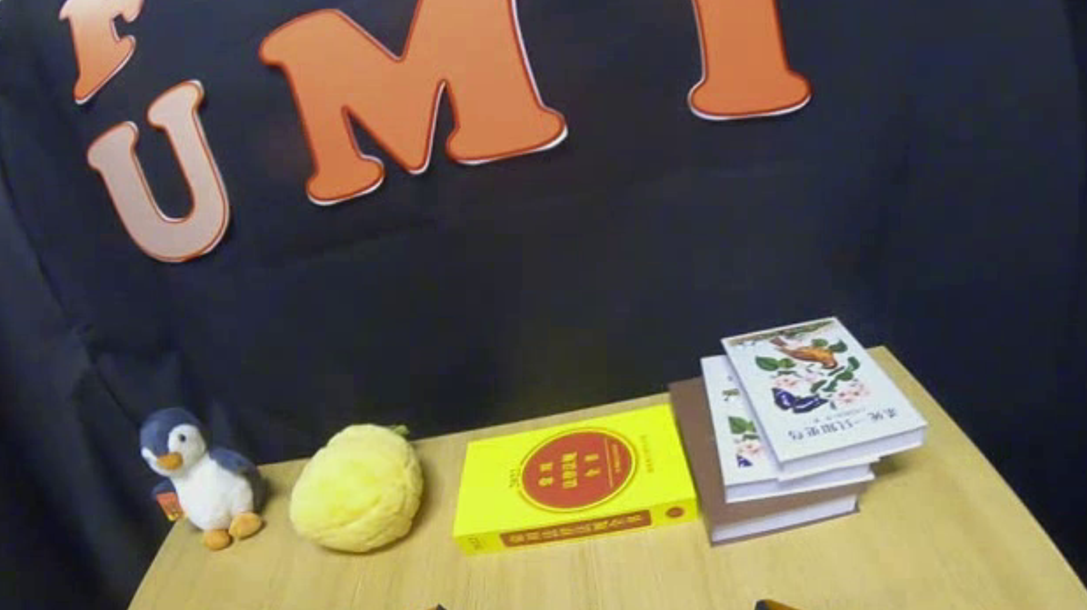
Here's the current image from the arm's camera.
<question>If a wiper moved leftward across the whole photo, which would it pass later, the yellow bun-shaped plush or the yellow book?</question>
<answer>the yellow bun-shaped plush</answer>
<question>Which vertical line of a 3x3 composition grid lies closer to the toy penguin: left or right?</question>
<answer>left</answer>
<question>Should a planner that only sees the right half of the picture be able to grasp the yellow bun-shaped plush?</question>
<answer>no</answer>
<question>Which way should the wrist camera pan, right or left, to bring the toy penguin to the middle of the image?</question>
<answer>left</answer>
